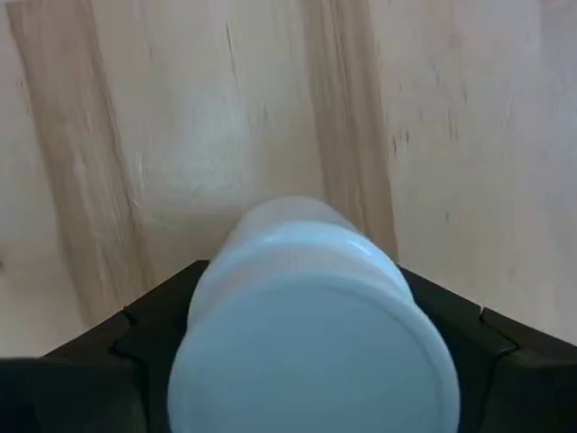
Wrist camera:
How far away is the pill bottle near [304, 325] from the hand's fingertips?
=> ~52 millimetres
